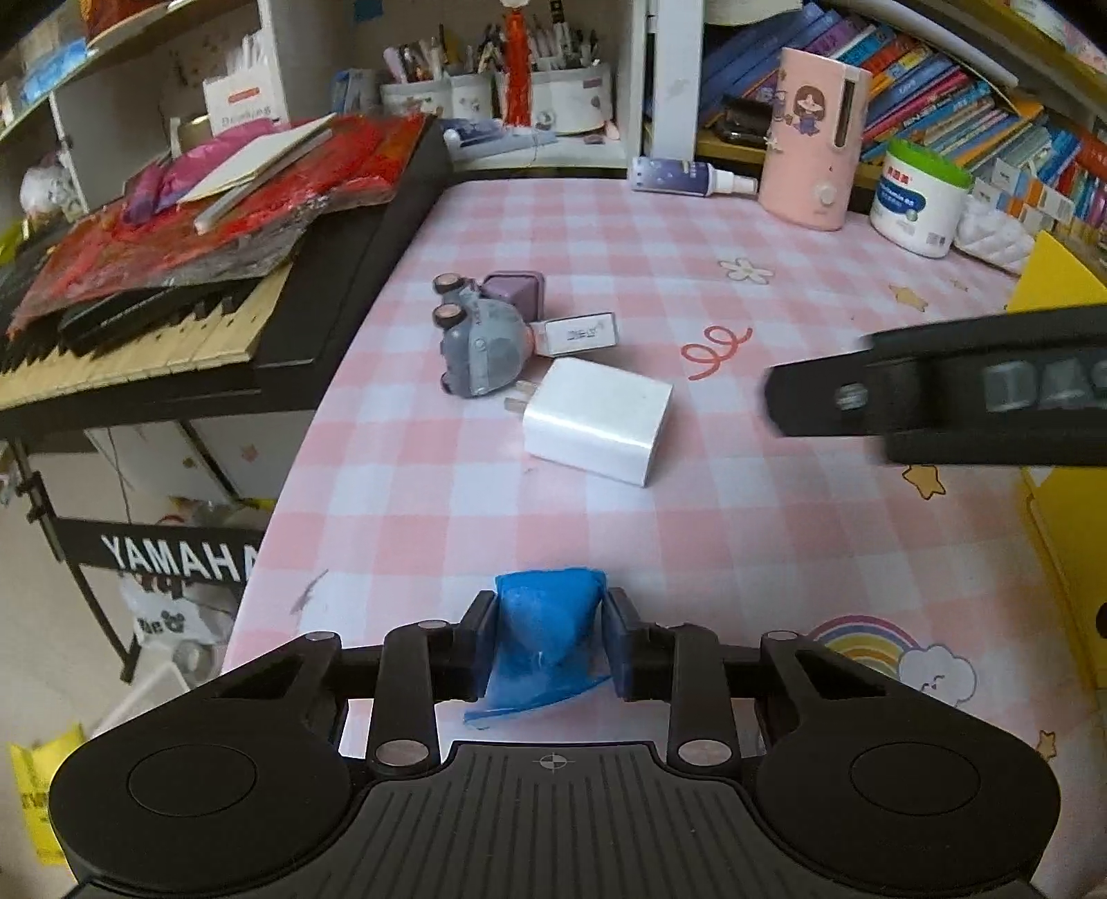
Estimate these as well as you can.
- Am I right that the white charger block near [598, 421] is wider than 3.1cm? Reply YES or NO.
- YES
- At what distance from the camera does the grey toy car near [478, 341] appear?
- About 21.0cm
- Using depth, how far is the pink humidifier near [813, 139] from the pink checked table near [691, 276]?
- About 19.4cm
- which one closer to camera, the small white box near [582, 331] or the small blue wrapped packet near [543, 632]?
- The small blue wrapped packet
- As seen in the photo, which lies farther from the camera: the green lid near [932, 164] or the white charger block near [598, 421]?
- The green lid
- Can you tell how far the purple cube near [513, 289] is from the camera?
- About 23.8cm
